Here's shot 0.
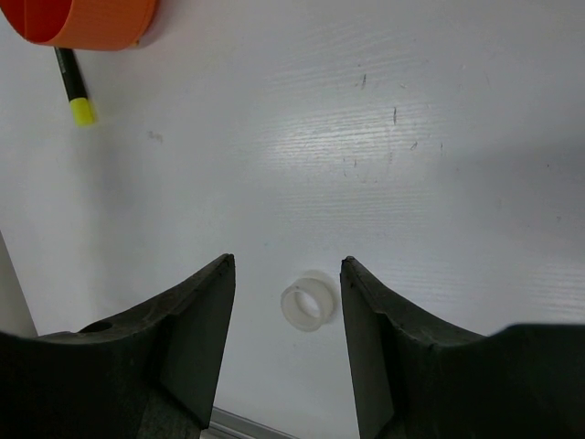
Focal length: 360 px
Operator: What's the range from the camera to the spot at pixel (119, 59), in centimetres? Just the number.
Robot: 41.6
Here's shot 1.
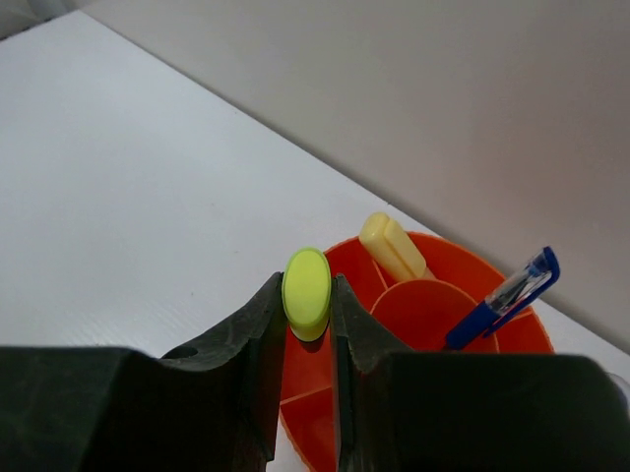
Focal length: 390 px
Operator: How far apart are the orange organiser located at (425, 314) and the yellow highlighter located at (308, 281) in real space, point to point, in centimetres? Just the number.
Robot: 9.5
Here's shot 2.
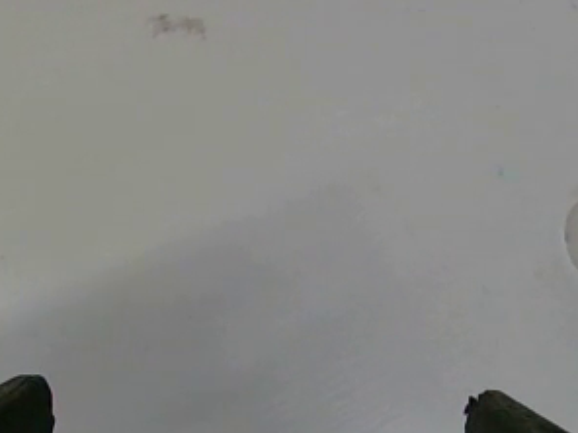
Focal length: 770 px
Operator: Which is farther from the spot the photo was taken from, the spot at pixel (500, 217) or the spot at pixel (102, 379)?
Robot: spot at pixel (500, 217)
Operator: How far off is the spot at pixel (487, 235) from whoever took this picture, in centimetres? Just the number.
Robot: 41.4
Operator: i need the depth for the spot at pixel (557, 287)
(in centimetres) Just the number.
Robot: 42.4
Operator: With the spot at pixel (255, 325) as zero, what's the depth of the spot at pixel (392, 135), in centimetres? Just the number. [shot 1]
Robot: 21.6
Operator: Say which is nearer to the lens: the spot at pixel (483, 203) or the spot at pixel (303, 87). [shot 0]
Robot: spot at pixel (483, 203)
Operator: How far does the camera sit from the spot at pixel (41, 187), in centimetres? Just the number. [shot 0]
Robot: 59.6
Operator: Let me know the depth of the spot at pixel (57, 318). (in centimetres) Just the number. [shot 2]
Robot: 32.4
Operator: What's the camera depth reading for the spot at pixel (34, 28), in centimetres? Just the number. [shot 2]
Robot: 34.8
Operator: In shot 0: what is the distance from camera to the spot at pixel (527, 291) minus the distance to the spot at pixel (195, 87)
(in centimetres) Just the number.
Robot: -10.6
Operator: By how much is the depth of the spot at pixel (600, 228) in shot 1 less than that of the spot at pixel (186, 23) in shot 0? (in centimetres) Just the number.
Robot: 10.4
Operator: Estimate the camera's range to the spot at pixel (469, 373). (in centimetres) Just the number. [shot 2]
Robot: 39.3
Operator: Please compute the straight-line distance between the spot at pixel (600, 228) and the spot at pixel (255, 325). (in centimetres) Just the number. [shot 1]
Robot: 25.3
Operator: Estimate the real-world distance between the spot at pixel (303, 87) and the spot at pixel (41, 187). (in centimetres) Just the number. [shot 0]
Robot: 52.7
